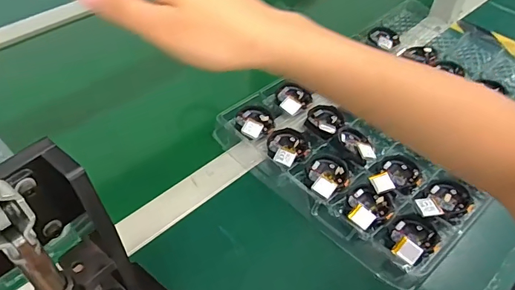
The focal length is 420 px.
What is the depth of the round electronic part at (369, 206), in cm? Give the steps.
Opposite edges: (346, 211), (393, 211)
True size ≈ 4.9 cm
Apparent size = 393 - 346 = 47 px
Distance = focal length * true size / apparent size = 420 * 4.9 / 47 = 43.8 cm
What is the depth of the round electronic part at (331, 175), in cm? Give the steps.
Opposite edges: (327, 155), (327, 200)
True size ≈ 5.0 cm
Apparent size = 200 - 155 = 45 px
Distance = focal length * true size / apparent size = 420 * 5.0 / 45 = 46.7 cm
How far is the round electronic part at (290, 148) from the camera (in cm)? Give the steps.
Opposite edges: (267, 148), (309, 148)
True size ≈ 5.1 cm
Apparent size = 309 - 267 = 42 px
Distance = focal length * true size / apparent size = 420 * 5.1 / 42 = 51.0 cm
